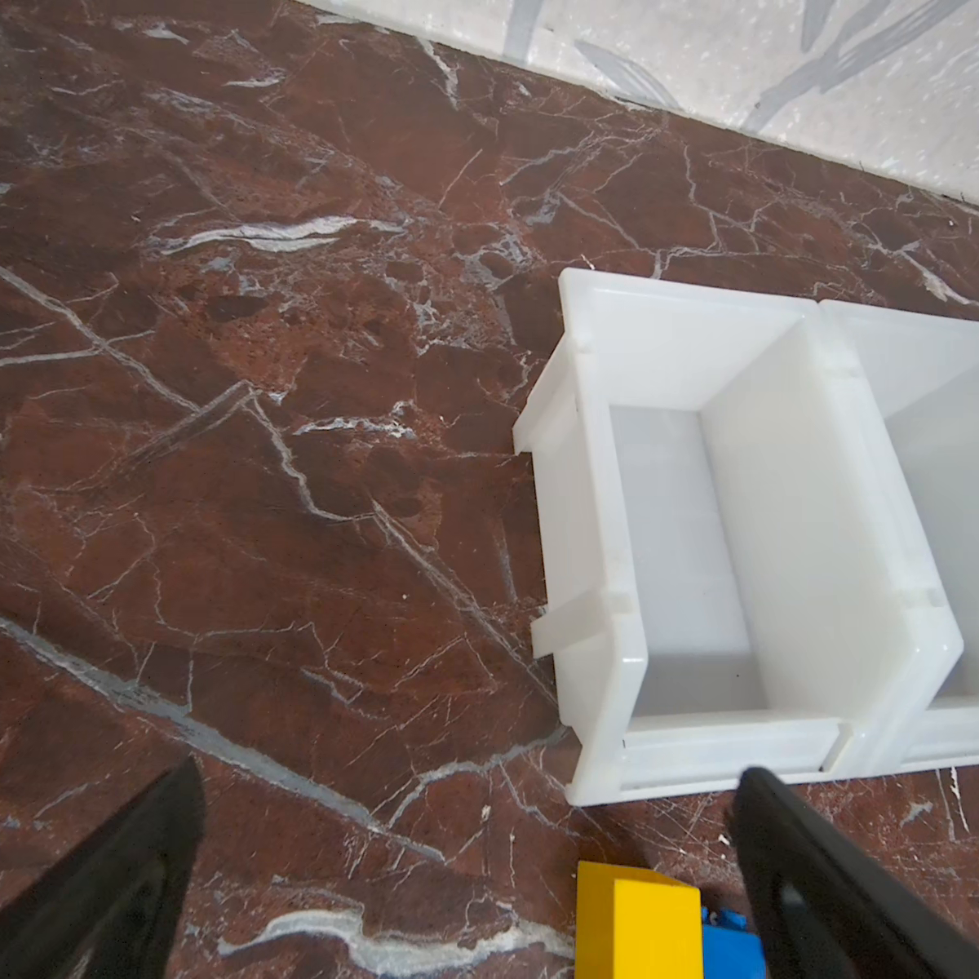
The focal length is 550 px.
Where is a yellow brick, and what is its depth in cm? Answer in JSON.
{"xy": [639, 912], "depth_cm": 18.1}
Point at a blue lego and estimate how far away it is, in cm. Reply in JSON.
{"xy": [720, 932], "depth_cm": 20.0}
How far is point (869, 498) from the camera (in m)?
0.204
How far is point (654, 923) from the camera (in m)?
0.181
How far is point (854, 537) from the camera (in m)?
0.198
